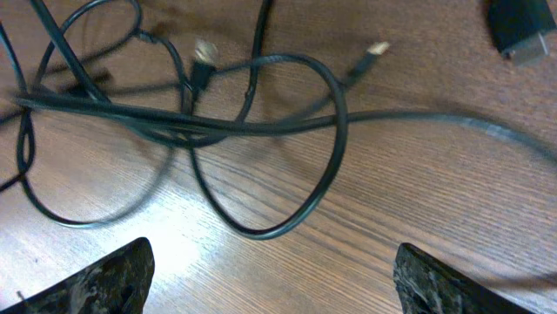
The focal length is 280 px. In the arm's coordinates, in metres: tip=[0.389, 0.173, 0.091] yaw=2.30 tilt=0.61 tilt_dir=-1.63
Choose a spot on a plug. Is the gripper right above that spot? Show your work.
Plug: pixel (520, 21)
Going straight down, the gripper lands at: (344, 208)
Gap right in the picture ≈ 0.087 m
Gap up in the picture ≈ 0.099 m
Picture right, in the arm's axes = (cos(yaw), sin(yaw)) = (cos(2.30), sin(2.30)) = (-0.666, 0.746)
Picture up, in the arm's axes = (-sin(yaw), cos(yaw)) = (-0.746, -0.666)
Move = gap right × picture right + gap up × picture up = 0.087 × (-0.666, 0.746) + 0.099 × (-0.746, -0.666) = (-0.132, -0.001) m
Goal = tip + move = (0.389, 0.173) + (-0.132, -0.001) = (0.257, 0.172) m
Distance to move = √((-0.132)² + (-0.001)²) = 0.132 m
Lined up (within 0.02 m)? 0.132 ≥ 0.02, so no
